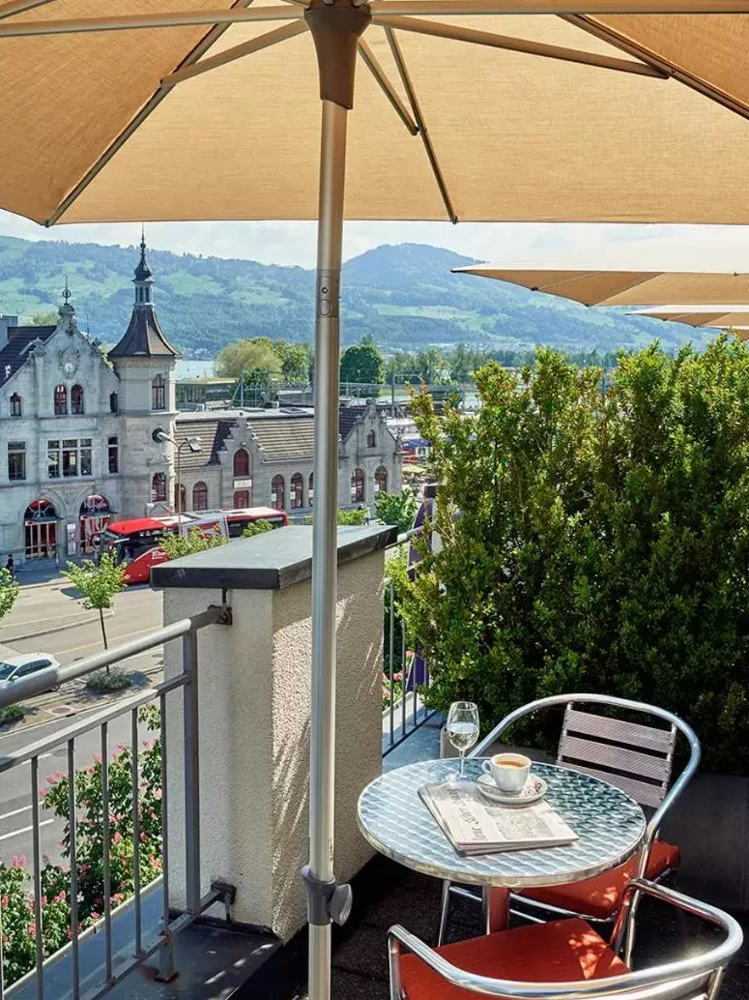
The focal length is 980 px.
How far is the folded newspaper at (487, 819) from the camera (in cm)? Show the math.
Edges: (432, 816), (570, 828)
True size ≈ 30.7 cm
Size in pixels = √((570 - 432)² + (828 - 816)²) = 139 px
Distance from the camera = focal length × true size / size in pixels = 980 × 30.7 / 139 = 216.4 cm
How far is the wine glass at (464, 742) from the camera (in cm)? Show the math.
Edges: (462, 701), (462, 779)
True size ≈ 19.4 cm
Size in pixels = 779 - 701 = 78 px
Distance from the camera = focal length × true size / size in pixels = 980 × 19.4 / 78 = 243.7 cm
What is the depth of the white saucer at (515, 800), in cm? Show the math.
Edges: (477, 790), (547, 790)
True size ≈ 16.3 cm
Size in pixels = 547 - 477 = 70 px
Distance from the camera = focal length × true size / size in pixels = 980 × 16.3 / 70 = 228.2 cm
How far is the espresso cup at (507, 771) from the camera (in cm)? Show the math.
Edges: (488, 771), (530, 771)
True size ≈ 9.7 cm
Size in pixels = 530 - 488 = 42 px
Distance from the camera = focal length × true size / size in pixels = 980 × 9.7 / 42 = 226.3 cm
